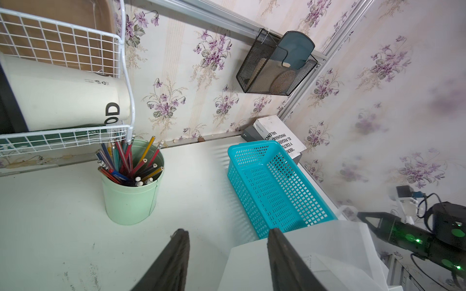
**Forward distance along the gripper's axis, fingertips to the mint green pencil cup located at (130, 202)?**
15.8 cm

**right of the claw: the mint green pencil cup located at (130, 202)?**
no

